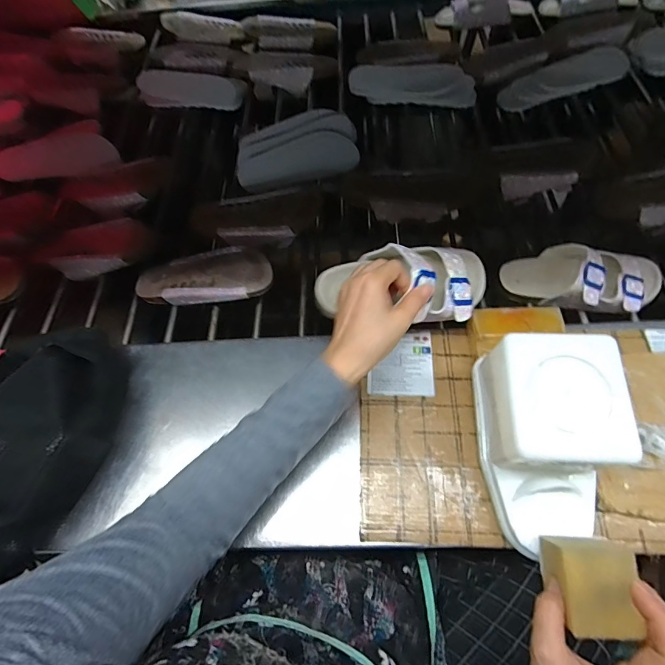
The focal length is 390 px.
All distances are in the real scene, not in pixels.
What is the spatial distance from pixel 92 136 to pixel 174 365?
23.57 inches

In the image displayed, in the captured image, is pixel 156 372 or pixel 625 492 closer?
pixel 625 492

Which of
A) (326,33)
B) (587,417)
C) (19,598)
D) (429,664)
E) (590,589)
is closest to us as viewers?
(19,598)

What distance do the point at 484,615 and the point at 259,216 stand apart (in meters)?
0.601

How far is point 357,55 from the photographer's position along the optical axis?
0.856 m

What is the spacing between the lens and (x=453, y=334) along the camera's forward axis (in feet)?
1.584

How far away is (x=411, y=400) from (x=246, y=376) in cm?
20.1

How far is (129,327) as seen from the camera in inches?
23.01

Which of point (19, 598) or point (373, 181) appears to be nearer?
point (19, 598)

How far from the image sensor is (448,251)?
468mm

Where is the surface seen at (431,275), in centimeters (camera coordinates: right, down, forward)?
(10.1, -5.9, 40.3)

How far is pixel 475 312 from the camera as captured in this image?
44.5 centimetres

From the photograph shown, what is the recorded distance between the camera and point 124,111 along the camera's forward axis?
839 mm

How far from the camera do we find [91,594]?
0.224m

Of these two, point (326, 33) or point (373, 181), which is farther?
point (326, 33)

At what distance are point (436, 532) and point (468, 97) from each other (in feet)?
2.521

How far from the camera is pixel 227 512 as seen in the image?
0.334 meters

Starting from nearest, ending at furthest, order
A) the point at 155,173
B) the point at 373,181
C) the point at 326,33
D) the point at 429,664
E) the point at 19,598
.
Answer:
1. the point at 19,598
2. the point at 429,664
3. the point at 373,181
4. the point at 155,173
5. the point at 326,33

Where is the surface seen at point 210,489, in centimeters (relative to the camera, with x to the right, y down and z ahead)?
(-10.2, 13.0, 32.9)

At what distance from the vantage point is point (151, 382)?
0.484m

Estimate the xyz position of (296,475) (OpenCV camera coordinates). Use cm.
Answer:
(-3.8, 15.2, 42.0)

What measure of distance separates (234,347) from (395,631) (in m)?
0.354

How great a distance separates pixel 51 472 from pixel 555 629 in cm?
44.6
